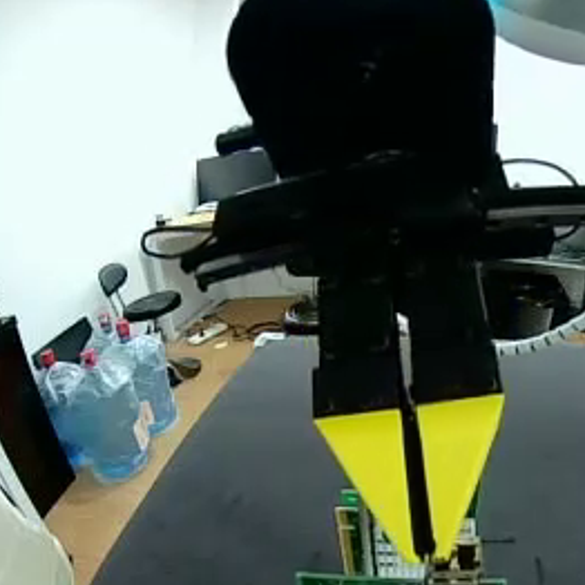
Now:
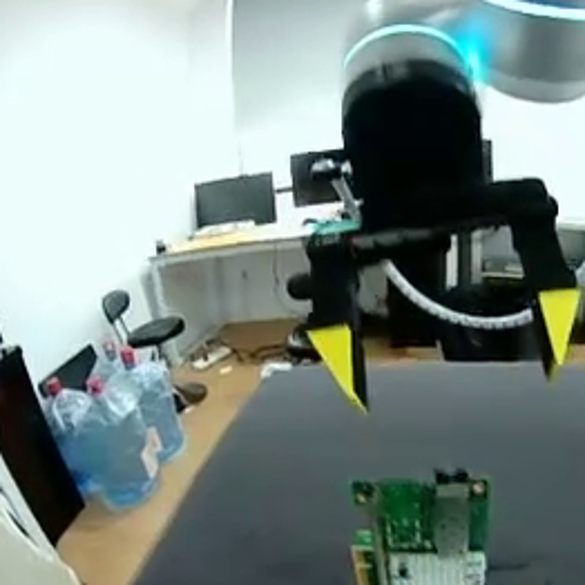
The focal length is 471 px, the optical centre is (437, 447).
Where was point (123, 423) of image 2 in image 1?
[116, 395]
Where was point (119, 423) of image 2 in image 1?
[112, 395]
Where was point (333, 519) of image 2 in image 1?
[321, 491]
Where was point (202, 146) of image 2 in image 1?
[205, 121]
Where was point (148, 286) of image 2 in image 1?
[146, 260]
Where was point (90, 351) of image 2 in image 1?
[85, 324]
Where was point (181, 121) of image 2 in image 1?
[186, 96]
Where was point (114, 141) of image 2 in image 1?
[118, 114]
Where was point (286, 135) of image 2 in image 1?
hidden
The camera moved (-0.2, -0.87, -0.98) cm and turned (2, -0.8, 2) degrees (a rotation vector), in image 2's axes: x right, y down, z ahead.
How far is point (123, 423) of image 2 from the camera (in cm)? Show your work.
Same point in image 1: (116, 395)
Lens distortion: too large to triangulate
Depth by eye ≈ 143.4 cm
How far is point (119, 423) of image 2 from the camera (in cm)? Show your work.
Same point in image 1: (112, 395)
Lens distortion: too large to triangulate
Depth by eye ≈ 141.6 cm
